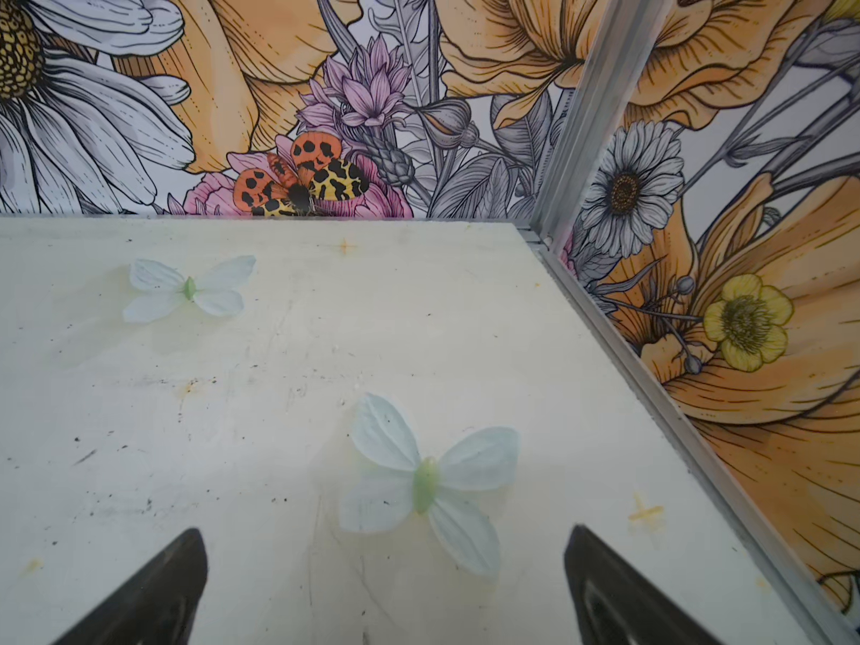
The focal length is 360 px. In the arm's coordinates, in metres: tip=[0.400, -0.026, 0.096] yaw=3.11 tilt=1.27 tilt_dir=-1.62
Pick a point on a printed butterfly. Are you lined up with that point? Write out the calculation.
Printed butterfly: at (325, 178)
Spot straight below the gripper: (367, 625)
Offset right in the image ≈ -0.059 m
Offset up in the image ≈ 0.387 m
Image right, in the arm's axes = (cos(yaw), sin(yaw)) = (cos(3.11), sin(3.11)) = (-1.000, 0.032)
Image up, in the arm's axes = (-sin(yaw), cos(yaw)) = (-0.032, -1.000)
Move = offset right × image right + offset up × image up = -0.059 × (-1.000, 0.032) + 0.387 × (-0.032, -1.000) = (0.047, -0.389) m
Goal = tip + move = (0.400, -0.026) + (0.047, -0.389) = (0.447, -0.415) m
Distance to move = √(0.047² + (-0.389)²) = 0.392 m
Lined up (within 0.02 m)? 0.392 ≥ 0.02, so no
